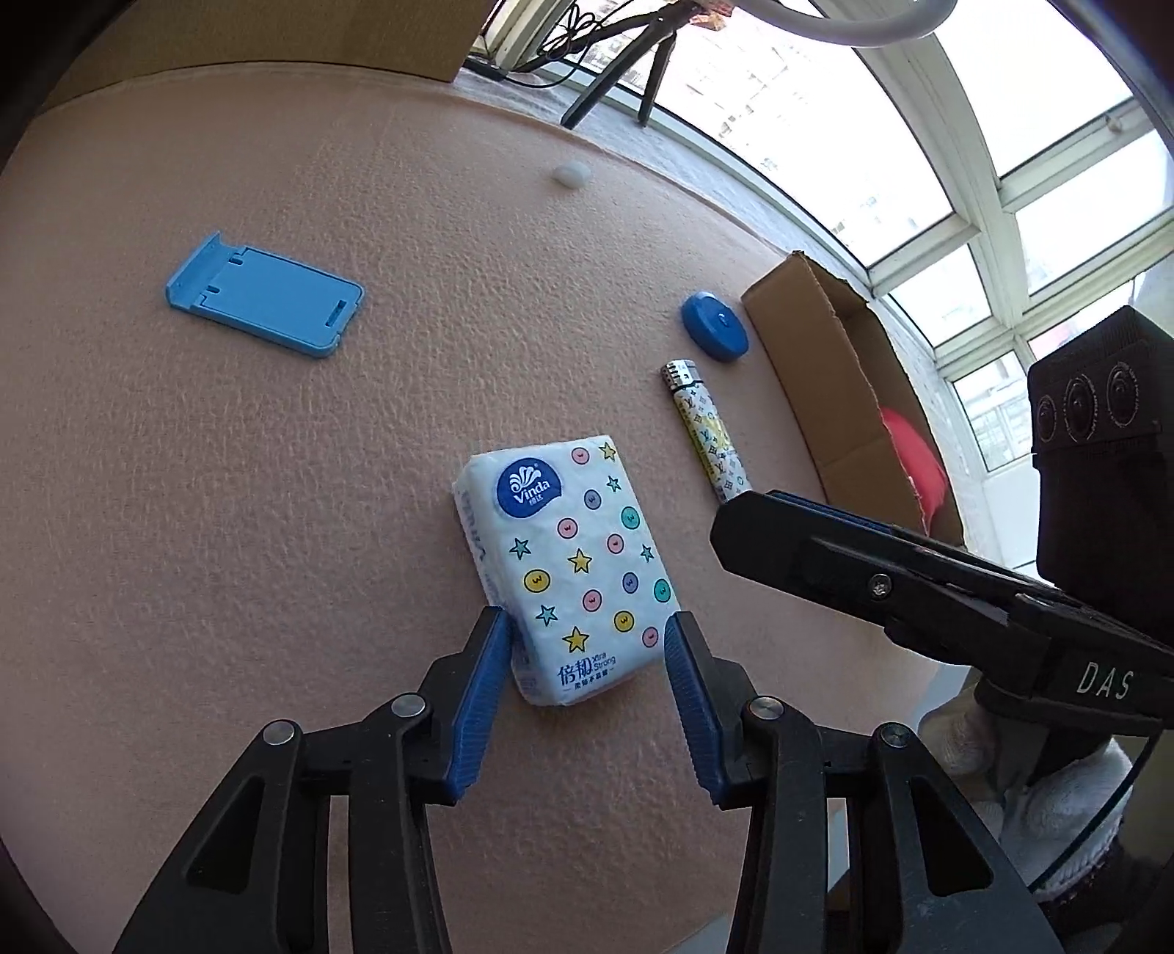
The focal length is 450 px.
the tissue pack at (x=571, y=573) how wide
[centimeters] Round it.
6 cm
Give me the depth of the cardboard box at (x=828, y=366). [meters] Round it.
Approximately 0.26 m.
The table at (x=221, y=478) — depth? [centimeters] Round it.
Maybe 10 cm.
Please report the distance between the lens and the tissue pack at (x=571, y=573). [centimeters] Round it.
About 13 cm from the camera.
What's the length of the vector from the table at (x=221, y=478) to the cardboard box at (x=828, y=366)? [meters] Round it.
Around 0.33 m.
